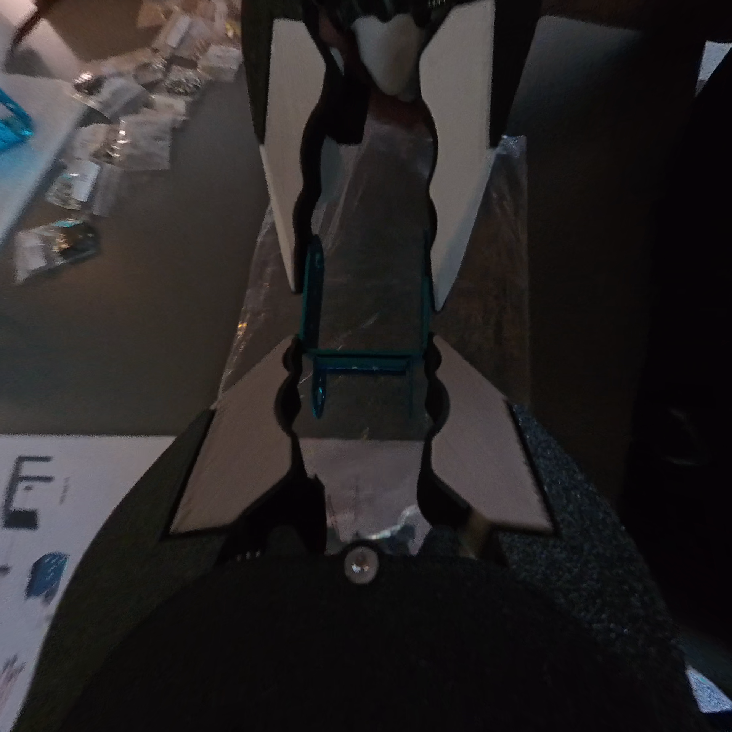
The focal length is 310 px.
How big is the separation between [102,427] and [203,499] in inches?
6.88

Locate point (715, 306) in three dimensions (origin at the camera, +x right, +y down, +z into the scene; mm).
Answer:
(170, -29, 150)

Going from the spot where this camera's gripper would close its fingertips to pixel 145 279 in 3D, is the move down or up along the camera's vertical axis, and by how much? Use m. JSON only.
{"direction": "up", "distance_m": 0.046}

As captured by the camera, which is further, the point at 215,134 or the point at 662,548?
the point at 215,134

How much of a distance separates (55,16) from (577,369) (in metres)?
0.567

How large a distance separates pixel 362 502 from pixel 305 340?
0.294 feet

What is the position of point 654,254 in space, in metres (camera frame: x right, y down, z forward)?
(0.174, -0.067, 0.185)

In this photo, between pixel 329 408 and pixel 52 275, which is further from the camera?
pixel 52 275

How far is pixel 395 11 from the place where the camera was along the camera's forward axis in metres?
0.113

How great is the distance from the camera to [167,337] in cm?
19.9

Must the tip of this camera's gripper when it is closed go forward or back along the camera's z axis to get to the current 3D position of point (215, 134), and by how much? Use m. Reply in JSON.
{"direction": "forward", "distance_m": 0.091}

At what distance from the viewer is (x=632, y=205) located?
0.194 metres

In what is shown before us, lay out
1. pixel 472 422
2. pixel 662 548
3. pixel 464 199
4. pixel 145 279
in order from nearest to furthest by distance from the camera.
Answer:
1. pixel 472 422
2. pixel 464 199
3. pixel 662 548
4. pixel 145 279

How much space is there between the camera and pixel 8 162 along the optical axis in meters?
0.250

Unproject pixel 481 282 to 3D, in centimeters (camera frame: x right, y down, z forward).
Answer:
(7.1, -5.2, 19.0)

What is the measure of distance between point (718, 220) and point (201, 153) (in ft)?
1.096

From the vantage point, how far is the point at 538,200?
201mm

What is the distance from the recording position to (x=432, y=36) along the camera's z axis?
10.5 centimetres

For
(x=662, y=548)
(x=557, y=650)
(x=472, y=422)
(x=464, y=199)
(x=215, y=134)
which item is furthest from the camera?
(x=215, y=134)

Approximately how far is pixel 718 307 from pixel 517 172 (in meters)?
0.138

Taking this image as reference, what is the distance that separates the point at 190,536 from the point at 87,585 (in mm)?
16

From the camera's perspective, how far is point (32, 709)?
0.040 meters

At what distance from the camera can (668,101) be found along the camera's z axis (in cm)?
21.3

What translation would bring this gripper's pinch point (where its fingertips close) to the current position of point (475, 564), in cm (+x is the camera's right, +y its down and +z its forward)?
(1.8, 4.8, -10.1)

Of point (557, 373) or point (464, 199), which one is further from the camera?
point (557, 373)

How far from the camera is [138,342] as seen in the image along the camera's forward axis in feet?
0.657

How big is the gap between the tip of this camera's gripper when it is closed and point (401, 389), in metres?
0.042
